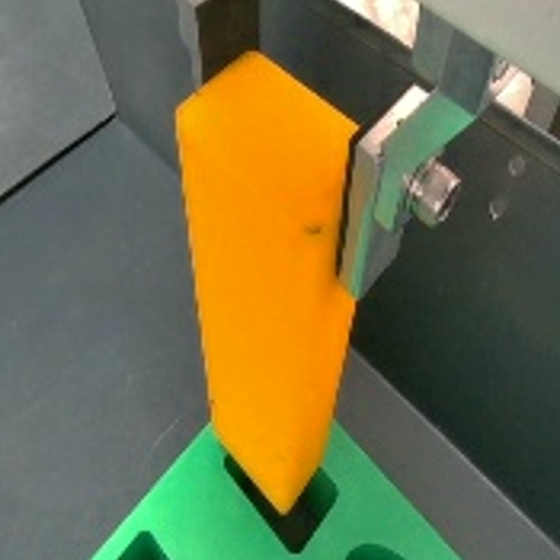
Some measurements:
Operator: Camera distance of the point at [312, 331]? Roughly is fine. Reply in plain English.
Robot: Close to 0.16 meters.
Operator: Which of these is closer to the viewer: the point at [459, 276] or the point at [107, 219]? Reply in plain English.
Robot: Going with the point at [459, 276].
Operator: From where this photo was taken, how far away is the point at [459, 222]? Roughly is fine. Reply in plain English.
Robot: Estimated at 0.28 meters.
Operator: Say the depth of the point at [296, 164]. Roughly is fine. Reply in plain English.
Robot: Estimated at 0.13 meters.
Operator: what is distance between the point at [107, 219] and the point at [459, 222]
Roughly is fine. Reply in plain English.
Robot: Approximately 0.27 meters.
